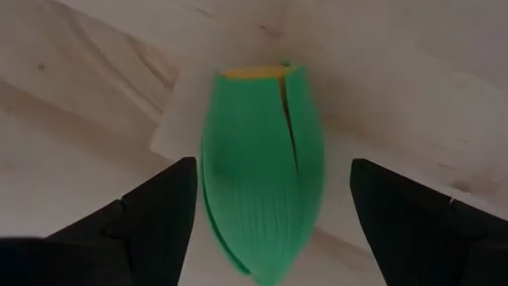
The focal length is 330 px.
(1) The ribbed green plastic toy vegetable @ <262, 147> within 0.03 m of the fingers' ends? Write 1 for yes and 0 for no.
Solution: 1
